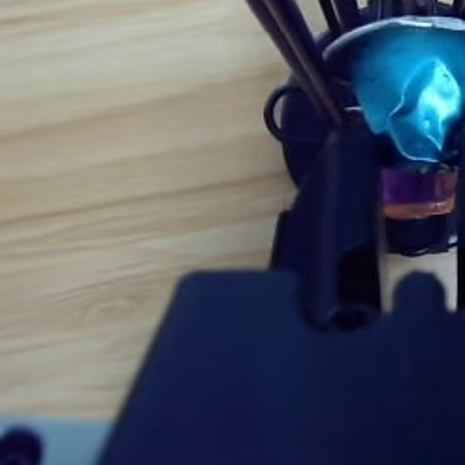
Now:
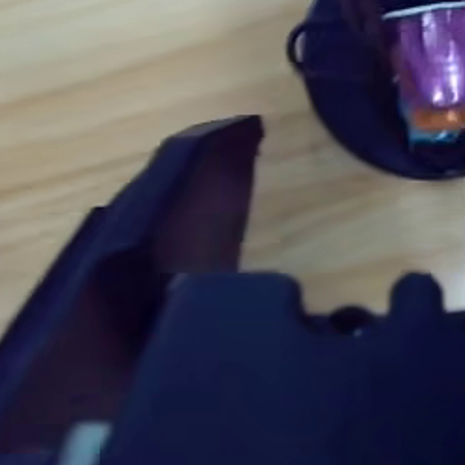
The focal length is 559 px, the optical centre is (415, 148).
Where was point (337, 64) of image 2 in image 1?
[314, 131]
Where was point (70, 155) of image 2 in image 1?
[38, 198]
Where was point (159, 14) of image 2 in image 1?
[143, 63]
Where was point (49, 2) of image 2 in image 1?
[36, 42]
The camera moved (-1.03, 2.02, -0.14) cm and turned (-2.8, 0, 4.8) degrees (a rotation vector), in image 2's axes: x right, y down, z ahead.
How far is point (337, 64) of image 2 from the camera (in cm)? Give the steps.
In image 1: (314, 131)
Lens distortion: small
Without the rotation = (314, 131) rotated by (2.8, 0, -4.8) degrees = (312, 112)
Parallax in y = 112 - 64 = 48 px
Pixels from centre = 112 - 148 = -36 px
Depth = (focal length × move down - pixels from centre × move ahead) / parallax = (559 × 2.02 - (-36) × (-0.14)) / 48 = (1129.18 - 5.04) / 48 = 1124.14 / 48 = 23.4 cm
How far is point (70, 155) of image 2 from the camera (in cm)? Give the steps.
In image 1: (38, 198)
Lens distortion: small
Without the rotation = (38, 198) rotated by (2.8, 0, -4.8) degrees = (44, 202)
Parallax in y = 202 - 155 = 47 px
Pixels from centre = 202 - 148 = 54 px
Depth = (focal length × move down - pixels from centre × move ahead) / parallax = (559 × 2.02 - 54 × (-0.14)) / 47 = (1129.18 - (-7.56)) / 47 = 1136.74 / 47 = 24.2 cm
